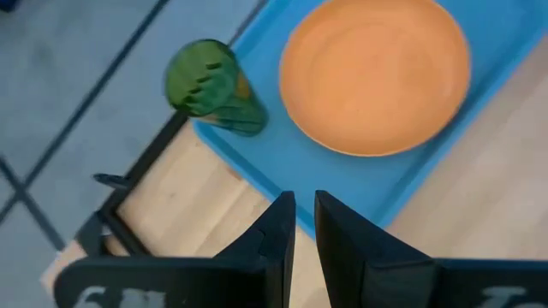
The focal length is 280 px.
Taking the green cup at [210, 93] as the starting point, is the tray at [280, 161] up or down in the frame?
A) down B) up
A) down
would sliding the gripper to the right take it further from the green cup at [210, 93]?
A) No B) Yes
B) Yes
